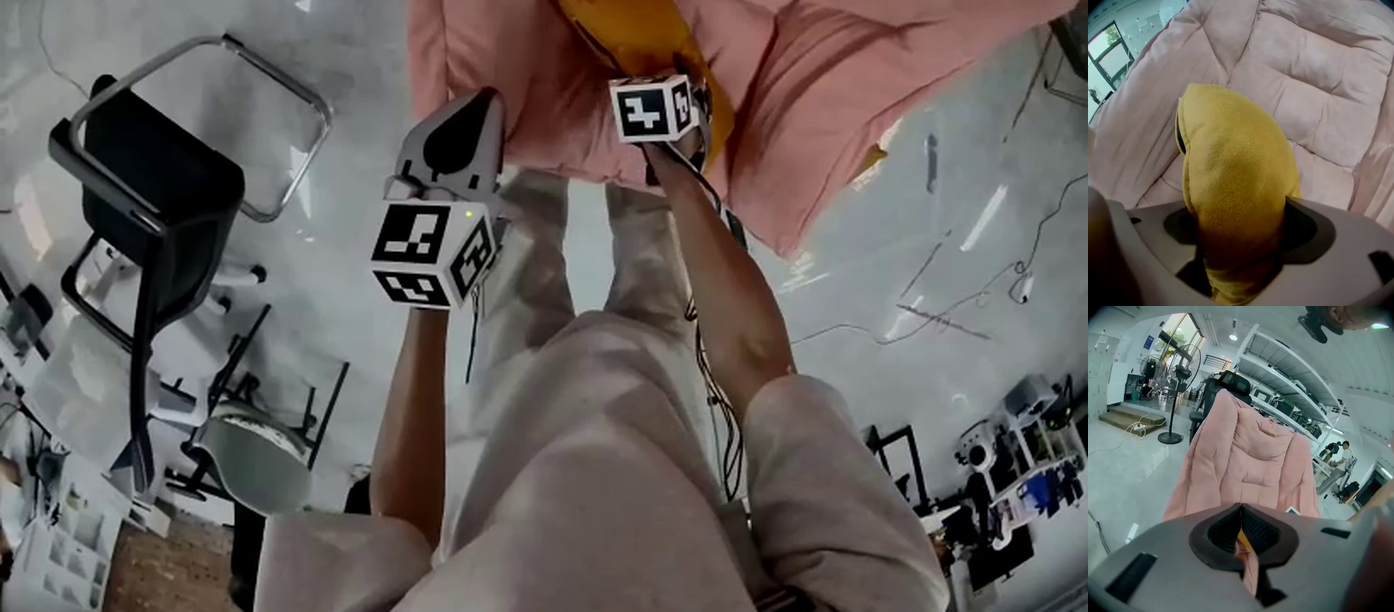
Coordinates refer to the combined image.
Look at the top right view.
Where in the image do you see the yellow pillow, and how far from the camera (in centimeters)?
[1231,167], 5.9 centimeters

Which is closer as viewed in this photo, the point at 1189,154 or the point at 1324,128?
the point at 1189,154

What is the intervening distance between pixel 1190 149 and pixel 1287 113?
0.667 feet

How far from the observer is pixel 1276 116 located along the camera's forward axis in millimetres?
196

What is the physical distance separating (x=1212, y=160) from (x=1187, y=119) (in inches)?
1.69

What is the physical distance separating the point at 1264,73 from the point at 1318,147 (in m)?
0.207

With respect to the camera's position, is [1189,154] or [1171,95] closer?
[1189,154]

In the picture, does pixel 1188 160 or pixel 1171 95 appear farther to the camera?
pixel 1171 95

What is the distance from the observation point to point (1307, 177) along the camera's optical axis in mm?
150

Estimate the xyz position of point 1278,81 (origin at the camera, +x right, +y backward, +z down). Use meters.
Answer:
(0.083, -0.165, -0.162)

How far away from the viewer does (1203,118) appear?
66 millimetres

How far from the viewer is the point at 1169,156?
0.505 feet

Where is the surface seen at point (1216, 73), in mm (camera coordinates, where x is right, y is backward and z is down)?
(-55, -161, -173)

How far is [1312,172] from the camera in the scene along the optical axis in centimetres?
15.3

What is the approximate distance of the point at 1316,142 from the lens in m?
0.162

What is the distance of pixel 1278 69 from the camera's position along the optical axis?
0.151m

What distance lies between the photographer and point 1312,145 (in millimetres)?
171

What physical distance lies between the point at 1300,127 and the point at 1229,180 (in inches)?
7.80
